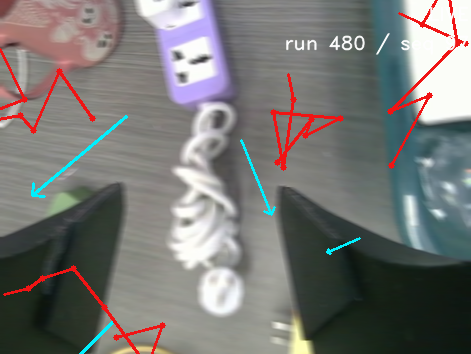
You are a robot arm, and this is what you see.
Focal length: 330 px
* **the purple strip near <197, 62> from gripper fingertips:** 14.3cm
